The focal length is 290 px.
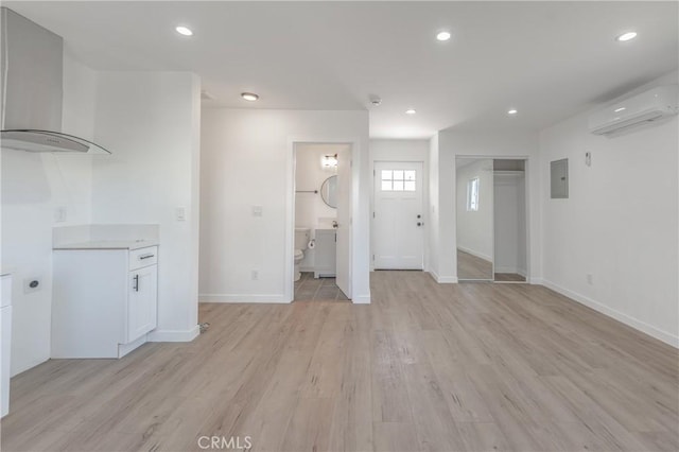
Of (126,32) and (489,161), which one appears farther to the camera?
(489,161)

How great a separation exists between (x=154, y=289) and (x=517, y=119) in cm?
474

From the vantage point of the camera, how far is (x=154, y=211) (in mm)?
2645

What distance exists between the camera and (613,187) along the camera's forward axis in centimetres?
321

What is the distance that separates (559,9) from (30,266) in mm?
3938

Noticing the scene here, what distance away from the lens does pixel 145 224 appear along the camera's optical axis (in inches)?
104

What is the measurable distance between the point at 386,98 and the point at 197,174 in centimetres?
215

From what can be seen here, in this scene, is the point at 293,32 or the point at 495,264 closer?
the point at 293,32

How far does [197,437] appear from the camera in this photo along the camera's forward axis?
145 centimetres

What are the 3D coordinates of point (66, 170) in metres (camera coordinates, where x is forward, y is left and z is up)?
(2.41, 2.25, 0.46)

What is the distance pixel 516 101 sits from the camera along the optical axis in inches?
131

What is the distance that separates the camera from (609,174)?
3266 millimetres

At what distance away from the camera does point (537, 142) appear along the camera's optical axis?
15.2 feet

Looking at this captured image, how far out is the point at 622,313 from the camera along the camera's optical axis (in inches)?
121

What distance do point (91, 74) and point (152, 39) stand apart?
0.95m

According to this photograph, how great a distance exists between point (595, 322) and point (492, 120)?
107 inches

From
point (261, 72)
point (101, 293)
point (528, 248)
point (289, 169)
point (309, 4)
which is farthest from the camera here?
point (528, 248)

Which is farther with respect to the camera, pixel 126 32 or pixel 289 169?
pixel 289 169

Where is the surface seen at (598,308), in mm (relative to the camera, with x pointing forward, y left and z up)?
(3385, -3000, -951)

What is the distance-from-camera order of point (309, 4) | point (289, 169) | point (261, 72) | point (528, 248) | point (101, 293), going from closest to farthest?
1. point (309, 4)
2. point (101, 293)
3. point (261, 72)
4. point (289, 169)
5. point (528, 248)

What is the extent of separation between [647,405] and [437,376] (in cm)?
116

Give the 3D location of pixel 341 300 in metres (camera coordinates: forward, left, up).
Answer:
(3.75, -0.02, -0.96)

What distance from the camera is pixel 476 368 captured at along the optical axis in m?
2.11
